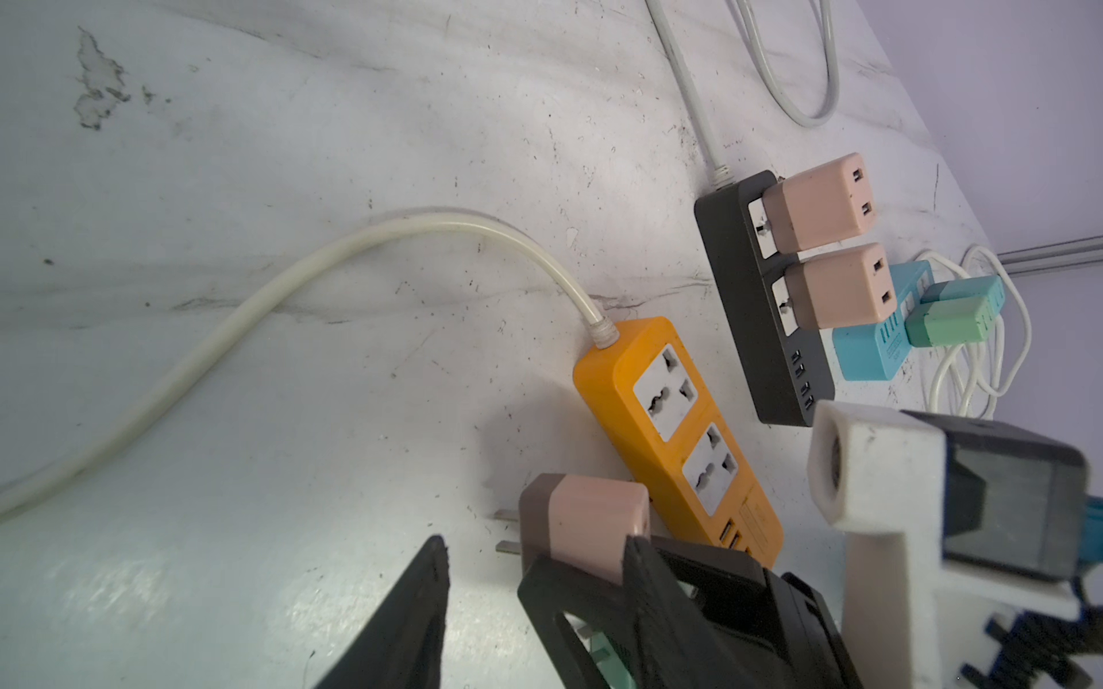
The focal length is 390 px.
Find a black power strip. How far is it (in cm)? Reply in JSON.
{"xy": [787, 369], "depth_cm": 24.9}
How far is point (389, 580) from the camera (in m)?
0.152
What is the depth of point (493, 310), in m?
0.182
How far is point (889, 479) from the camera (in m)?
0.098
